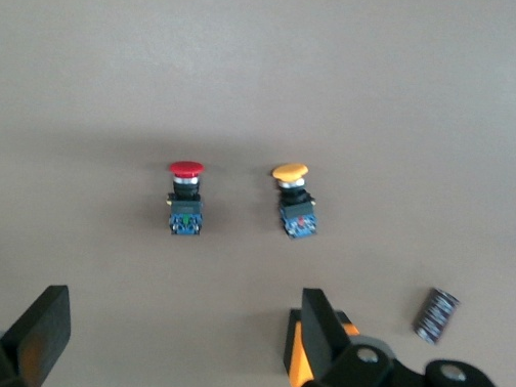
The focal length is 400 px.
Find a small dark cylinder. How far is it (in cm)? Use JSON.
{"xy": [436, 314], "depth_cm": 48.4}
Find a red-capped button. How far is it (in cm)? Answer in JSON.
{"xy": [185, 198], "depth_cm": 44.0}
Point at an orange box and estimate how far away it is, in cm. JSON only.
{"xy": [295, 363], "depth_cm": 45.6}
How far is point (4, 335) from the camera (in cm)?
11.5
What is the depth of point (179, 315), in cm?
48.3
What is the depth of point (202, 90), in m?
0.444
